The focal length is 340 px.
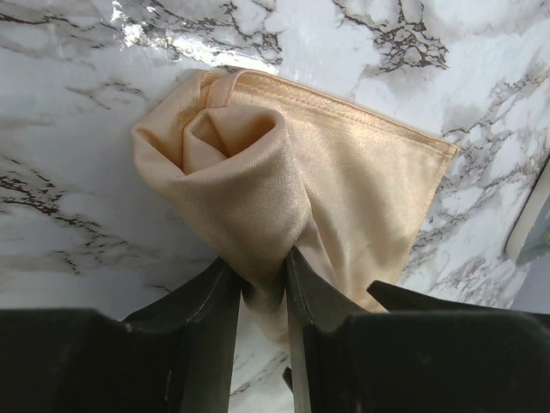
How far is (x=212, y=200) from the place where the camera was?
10.7cm

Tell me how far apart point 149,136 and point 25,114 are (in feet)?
0.11

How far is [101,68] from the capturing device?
0.09m

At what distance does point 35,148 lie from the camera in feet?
0.30

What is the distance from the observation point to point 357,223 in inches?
7.84

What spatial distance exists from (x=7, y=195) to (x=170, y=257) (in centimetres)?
5.7

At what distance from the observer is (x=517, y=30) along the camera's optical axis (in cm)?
23.1

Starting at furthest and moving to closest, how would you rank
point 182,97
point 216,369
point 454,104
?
point 454,104 → point 182,97 → point 216,369

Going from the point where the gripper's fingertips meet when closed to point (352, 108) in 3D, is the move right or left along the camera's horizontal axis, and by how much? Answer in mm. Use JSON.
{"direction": "right", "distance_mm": 42}

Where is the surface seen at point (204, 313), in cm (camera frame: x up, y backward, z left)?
(-2.3, -7.6, 1.7)

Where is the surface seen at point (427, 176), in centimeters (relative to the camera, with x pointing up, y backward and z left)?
(2.3, -23.2, -10.4)

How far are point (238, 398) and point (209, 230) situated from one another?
5.45 inches

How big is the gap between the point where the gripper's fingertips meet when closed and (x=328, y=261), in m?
0.05

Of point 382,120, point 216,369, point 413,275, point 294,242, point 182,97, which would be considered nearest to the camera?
point 216,369

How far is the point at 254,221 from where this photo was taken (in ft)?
0.39

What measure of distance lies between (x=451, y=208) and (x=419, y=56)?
15.2 cm

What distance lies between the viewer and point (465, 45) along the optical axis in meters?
0.20

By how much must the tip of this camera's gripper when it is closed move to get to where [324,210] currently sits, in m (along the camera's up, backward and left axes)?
(0.019, -0.021, -0.030)

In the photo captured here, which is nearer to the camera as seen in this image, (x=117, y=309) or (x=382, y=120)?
(x=117, y=309)

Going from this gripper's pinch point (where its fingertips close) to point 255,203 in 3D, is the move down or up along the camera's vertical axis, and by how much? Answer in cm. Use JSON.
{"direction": "up", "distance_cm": 2.1}

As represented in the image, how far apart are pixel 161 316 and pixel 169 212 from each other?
5.8 centimetres

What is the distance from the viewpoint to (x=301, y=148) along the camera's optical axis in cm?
14.9

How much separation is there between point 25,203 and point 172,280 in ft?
0.20

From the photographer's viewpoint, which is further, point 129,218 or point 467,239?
point 467,239

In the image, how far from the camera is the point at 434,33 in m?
0.18

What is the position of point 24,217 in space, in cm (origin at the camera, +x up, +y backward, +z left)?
(-0.2, -9.7, 7.4)

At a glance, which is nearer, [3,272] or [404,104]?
[3,272]
